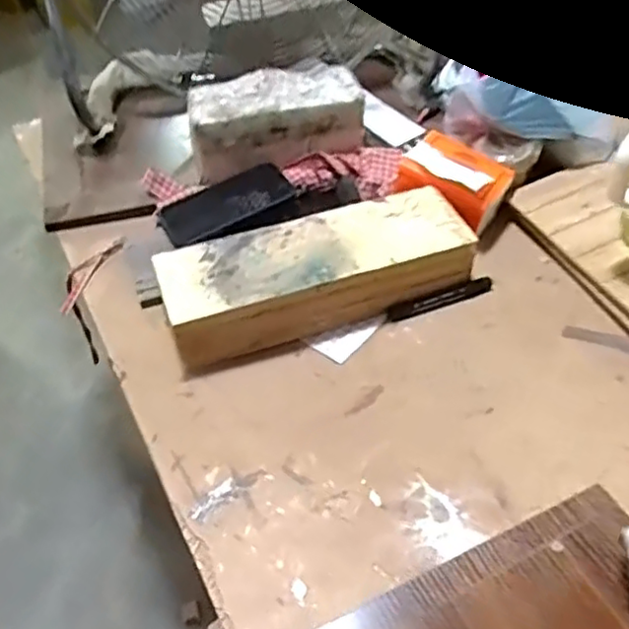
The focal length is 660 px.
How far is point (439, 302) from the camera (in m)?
0.732
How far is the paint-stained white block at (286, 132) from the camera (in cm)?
87.5
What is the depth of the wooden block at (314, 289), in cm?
72.4
